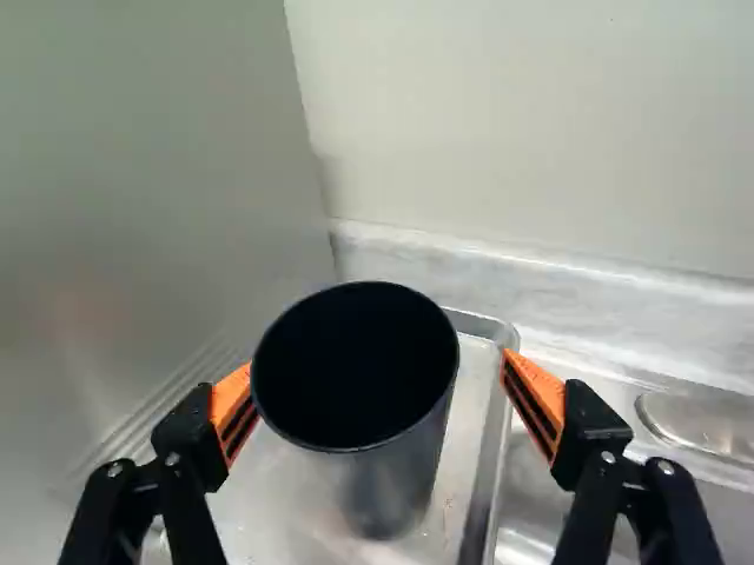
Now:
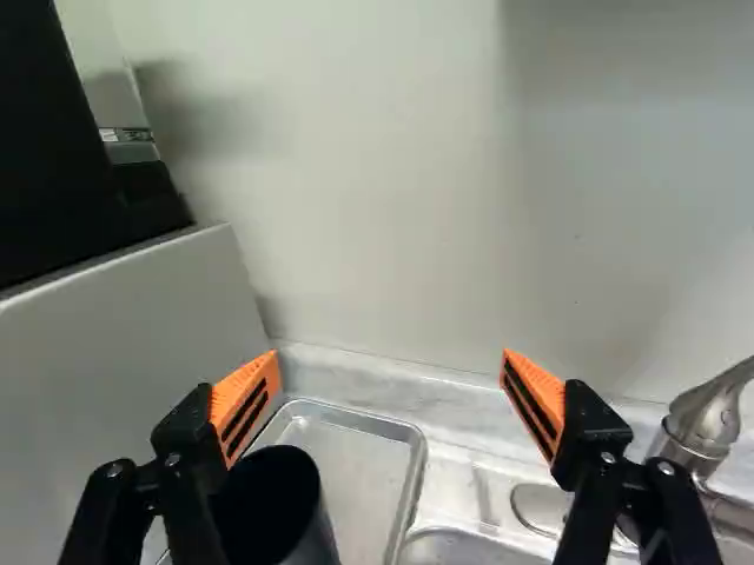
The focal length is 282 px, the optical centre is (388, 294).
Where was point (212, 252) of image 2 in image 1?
[263, 26]
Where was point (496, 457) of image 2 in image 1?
[609, 362]
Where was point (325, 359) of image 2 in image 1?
[392, 239]
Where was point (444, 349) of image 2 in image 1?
[560, 222]
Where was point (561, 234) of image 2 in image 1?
out of view
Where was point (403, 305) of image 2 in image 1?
[514, 153]
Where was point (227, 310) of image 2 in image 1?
[282, 132]
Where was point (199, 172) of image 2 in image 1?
out of view
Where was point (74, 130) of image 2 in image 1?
out of view
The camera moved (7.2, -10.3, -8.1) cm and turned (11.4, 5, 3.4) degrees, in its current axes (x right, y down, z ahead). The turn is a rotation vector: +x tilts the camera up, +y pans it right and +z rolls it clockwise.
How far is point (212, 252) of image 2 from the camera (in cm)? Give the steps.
Same point in image 1: (263, 26)
Lens distortion: too large to triangulate
Depth by eye ≈ 31.0 cm
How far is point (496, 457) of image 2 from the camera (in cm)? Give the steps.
Same point in image 1: (609, 362)
Lens distortion: small
Without the rotation = (609, 362) rotated by (-11.4, -5, -3.4) degrees = (589, 406)
Shift in x = 589 - 496 = 93 px
Pixels from centre = 589 - 388 = 201 px
Depth = (focal length * move right - pixels from centre * move ahead) / shift = (282 * 7.2 - 201 * (-8.1)) / 93 = (2030.4 - (-1628.1)) / 93 = 3658.5 / 93 = 39.3 cm
